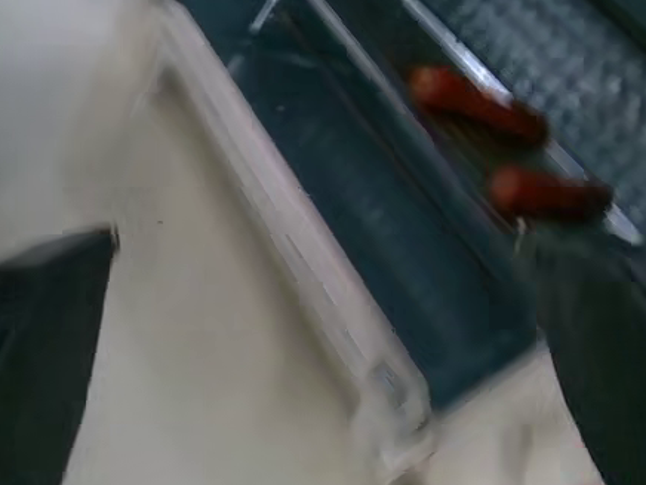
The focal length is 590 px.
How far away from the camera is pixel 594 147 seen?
371 mm

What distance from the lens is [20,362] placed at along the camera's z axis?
0.214 ft

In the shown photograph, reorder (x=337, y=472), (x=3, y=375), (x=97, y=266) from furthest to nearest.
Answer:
(x=337, y=472)
(x=97, y=266)
(x=3, y=375)

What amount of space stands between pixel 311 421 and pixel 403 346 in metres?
0.052

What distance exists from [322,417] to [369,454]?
2.4cm

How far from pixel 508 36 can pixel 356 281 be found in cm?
25.6

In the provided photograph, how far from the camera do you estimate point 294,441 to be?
0.784ft

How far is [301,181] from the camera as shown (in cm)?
28.6

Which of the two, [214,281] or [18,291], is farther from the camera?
[214,281]

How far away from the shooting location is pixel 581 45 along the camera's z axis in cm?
37.7

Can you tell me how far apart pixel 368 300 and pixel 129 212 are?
121 millimetres

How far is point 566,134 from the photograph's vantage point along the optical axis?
0.379m

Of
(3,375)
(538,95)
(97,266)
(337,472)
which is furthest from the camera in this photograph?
(538,95)

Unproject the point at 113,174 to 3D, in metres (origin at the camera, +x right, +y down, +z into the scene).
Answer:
(-0.104, -0.034, 0.283)

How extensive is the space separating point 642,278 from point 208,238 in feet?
0.779

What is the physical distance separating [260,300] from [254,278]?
14 millimetres

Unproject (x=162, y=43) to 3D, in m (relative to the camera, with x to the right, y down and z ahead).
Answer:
(-0.085, -0.106, 0.300)

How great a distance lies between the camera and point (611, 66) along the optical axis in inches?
14.37

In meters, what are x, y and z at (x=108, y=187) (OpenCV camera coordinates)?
(-0.104, -0.027, 0.277)

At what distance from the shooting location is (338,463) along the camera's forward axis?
24.3cm

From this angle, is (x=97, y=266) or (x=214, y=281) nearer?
(x=97, y=266)

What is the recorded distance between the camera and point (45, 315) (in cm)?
7.2

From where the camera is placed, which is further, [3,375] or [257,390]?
[257,390]
